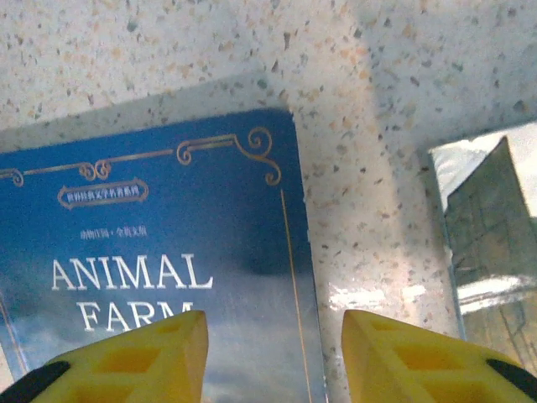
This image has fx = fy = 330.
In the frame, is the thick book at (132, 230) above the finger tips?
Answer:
Yes.
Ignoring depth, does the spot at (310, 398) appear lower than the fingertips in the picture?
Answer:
Yes.
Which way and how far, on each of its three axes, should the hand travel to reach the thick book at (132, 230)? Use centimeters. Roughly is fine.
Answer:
Looks like 5 centimetres to the left, 1 centimetre up and 3 centimetres forward.
